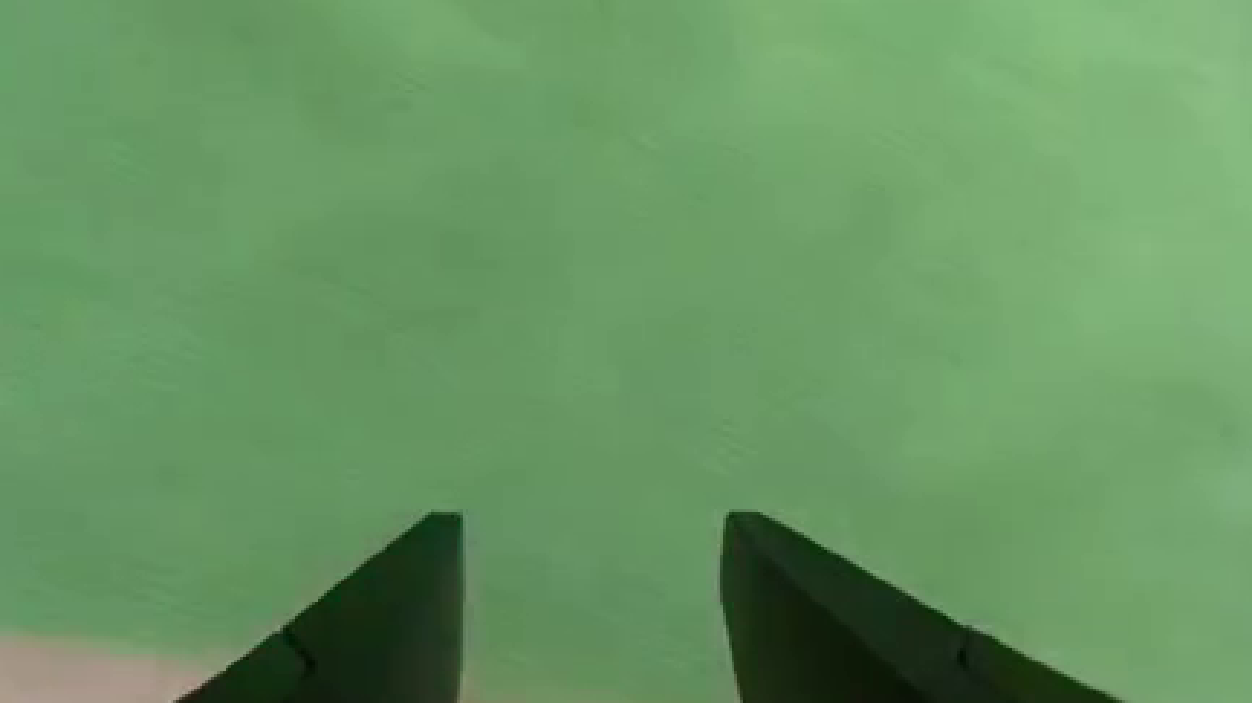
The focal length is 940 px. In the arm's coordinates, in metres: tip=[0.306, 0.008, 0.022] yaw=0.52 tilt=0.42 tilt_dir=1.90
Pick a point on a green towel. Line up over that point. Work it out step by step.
Green towel: pixel (232, 209)
Spot straight below the gripper: (574, 519)
Error right in the picture ≈ -0.052 m
Error up in the picture ≈ 0.047 m
Picture right, in the arm's axes = (cos(yaw), sin(yaw)) = (cos(0.52), sin(0.52)) = (0.868, 0.497)
Picture up, in the arm's axes = (-sin(yaw), cos(yaw)) = (-0.497, 0.868)
Move = error right · picture right + error up · picture up = -0.052 · (0.868, 0.497) + 0.047 · (-0.497, 0.868) = (-0.068, 0.015) m
New position = tip + move = (0.306, 0.008) + (-0.068, 0.015) = (0.238, 0.023) m
Length of the move = √((-0.068)² + 0.015²) = 0.070 m
Lined up before the move (within 0.02 m)? 0.070 ≥ 0.02, so no
